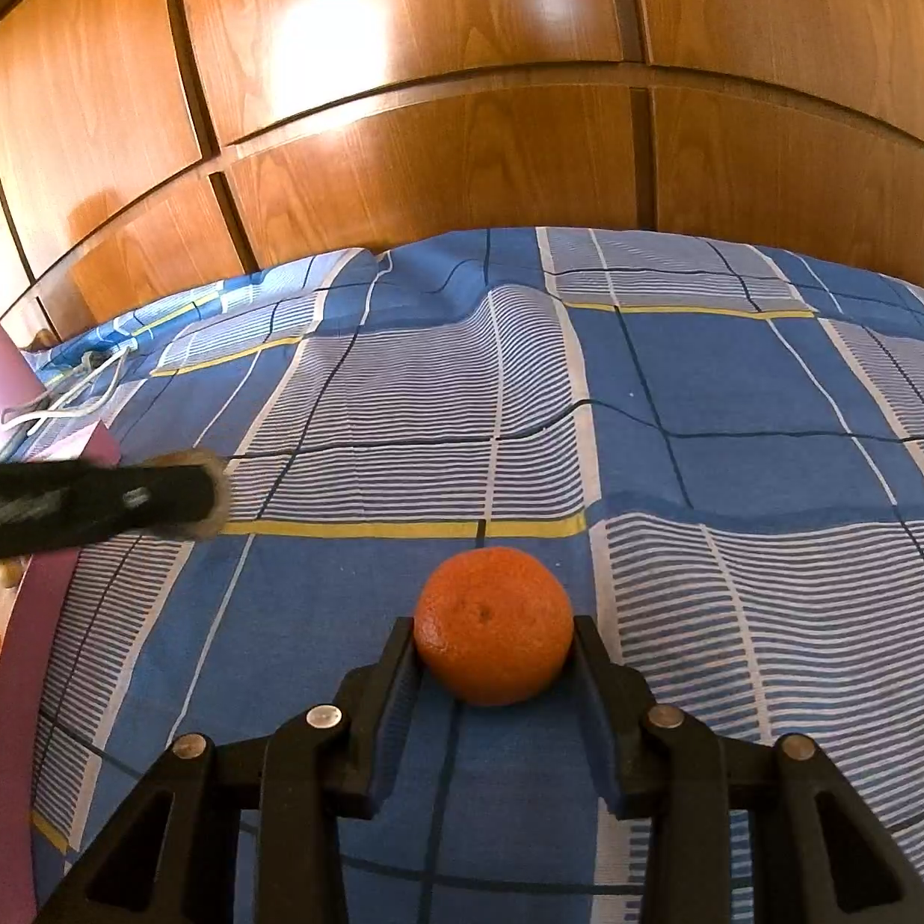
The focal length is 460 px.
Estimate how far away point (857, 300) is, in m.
0.235
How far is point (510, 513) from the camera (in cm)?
15.5
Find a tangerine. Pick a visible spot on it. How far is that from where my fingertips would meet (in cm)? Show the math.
Where the fingertips would meet: pixel (496, 633), depth ≈ 12.9 cm
Tangerine: pixel (492, 614), depth ≈ 9.8 cm
Forward = object depth − fingertip depth = 9.8 − 12.9 = -3.1 cm
Right of the fingertips ≈ -0.1 cm
Down from the fingertips ≈ -1.3 cm
Distance = √(forward² + right² + down²) = √((-3.1)² + (-0.1)² + (-1.3)²) = 3.4 cm
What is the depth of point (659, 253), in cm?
27.7
